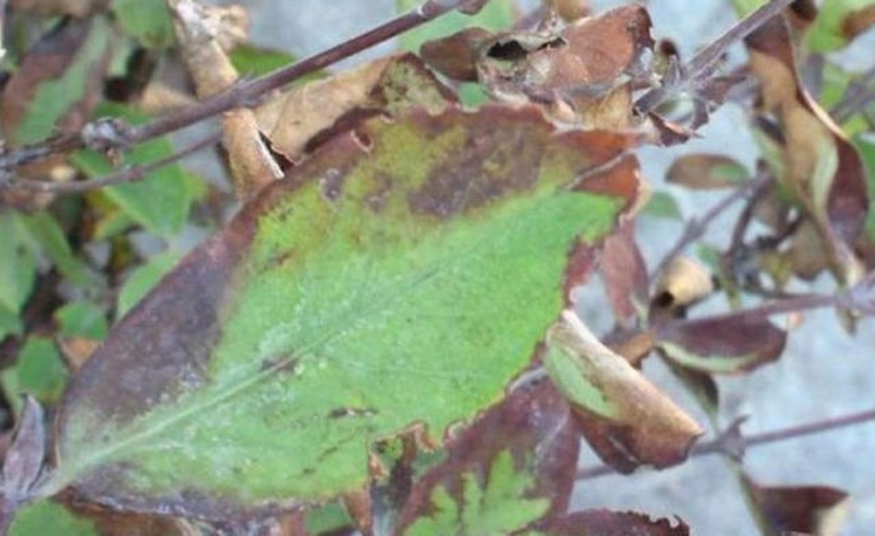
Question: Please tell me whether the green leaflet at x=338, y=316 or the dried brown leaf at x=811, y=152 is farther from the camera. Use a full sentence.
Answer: In terms of distance to the camera, between the green leaflet at x=338, y=316 and the dried brown leaf at x=811, y=152 the larger belongs to the dried brown leaf.

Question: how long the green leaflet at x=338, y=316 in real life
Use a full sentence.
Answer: Along its longest axis, the green leaflet at x=338, y=316 measures 6.6 centimeters.

